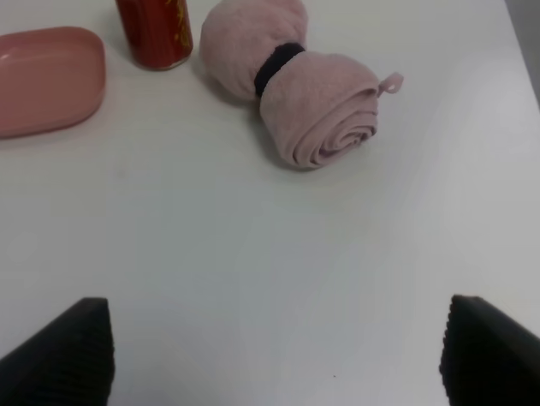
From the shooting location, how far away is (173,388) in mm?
328

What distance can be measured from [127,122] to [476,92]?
32.7cm

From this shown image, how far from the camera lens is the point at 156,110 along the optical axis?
48.2 cm

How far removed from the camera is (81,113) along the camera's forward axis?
465 mm

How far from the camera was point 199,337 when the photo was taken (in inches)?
13.72

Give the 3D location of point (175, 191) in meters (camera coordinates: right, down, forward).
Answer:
(-0.077, -0.009, 0.424)

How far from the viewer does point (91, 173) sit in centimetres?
43.5

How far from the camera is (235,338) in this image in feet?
1.14

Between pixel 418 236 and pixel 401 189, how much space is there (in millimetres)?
46

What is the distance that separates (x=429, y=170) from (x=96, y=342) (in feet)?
1.24

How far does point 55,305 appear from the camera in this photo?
0.36 m

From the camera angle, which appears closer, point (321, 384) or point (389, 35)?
point (321, 384)

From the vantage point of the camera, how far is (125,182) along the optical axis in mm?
430

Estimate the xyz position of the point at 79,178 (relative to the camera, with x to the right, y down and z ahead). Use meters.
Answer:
(-0.157, -0.020, 0.432)

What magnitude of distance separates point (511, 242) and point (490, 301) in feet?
0.18

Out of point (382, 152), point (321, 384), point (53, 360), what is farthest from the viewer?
point (382, 152)

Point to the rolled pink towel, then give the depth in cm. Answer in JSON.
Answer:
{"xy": [295, 92], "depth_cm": 39.8}

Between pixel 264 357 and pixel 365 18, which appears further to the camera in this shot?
pixel 365 18
